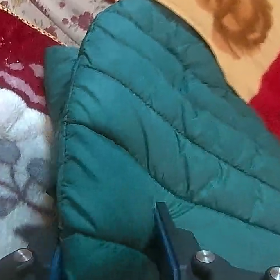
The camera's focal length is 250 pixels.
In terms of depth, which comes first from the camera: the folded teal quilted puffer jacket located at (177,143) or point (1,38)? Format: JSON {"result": "folded teal quilted puffer jacket located at (177,143)"}
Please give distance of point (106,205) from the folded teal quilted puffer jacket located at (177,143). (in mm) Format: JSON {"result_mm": 73}
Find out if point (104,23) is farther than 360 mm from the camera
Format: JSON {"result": false}
